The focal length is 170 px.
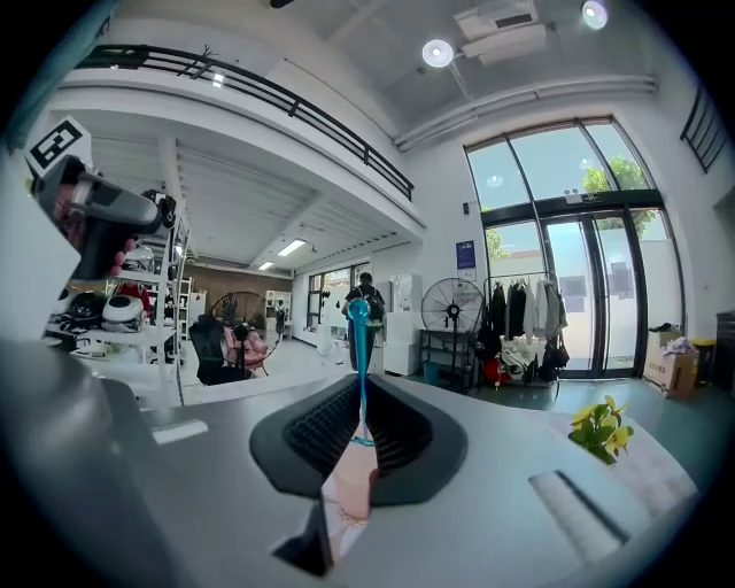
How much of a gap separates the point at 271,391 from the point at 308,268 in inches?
220.37

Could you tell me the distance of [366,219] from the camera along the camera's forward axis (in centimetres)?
292.0

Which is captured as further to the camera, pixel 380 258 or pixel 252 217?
pixel 380 258

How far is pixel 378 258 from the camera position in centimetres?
379.0

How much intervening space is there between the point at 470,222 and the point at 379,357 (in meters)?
2.806

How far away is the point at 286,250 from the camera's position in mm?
3463

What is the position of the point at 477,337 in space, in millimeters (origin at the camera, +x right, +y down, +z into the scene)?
(1523, 639, 2151)

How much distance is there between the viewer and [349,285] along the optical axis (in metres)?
4.780

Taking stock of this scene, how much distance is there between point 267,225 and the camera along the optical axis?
9.838 feet

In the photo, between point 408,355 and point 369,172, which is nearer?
point 369,172

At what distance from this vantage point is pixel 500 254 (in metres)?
2.339

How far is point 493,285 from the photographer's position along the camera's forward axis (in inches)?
88.74

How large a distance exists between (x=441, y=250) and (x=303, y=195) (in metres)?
2.361

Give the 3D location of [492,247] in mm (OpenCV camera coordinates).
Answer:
(2020, -726, 2430)

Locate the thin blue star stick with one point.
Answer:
(358, 346)

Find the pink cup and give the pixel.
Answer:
[347,488]

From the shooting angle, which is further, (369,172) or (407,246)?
(407,246)

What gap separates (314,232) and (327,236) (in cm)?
31.4

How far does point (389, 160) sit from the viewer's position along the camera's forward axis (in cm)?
297.4
